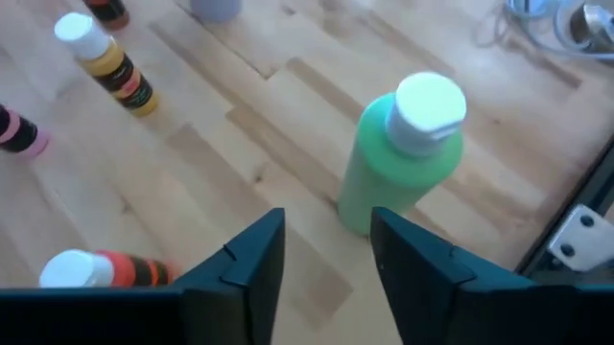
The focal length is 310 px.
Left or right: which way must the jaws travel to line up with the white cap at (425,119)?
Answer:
Right
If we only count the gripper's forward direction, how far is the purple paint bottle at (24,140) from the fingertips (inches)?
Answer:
About 6.7 inches
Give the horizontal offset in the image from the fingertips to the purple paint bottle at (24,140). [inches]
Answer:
10.3 inches to the left
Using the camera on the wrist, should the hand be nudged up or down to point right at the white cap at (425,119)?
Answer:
Up
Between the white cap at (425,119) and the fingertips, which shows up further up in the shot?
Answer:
The white cap at (425,119)
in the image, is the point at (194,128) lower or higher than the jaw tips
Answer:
Higher
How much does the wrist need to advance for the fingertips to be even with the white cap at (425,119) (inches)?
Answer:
About 0.8 inches
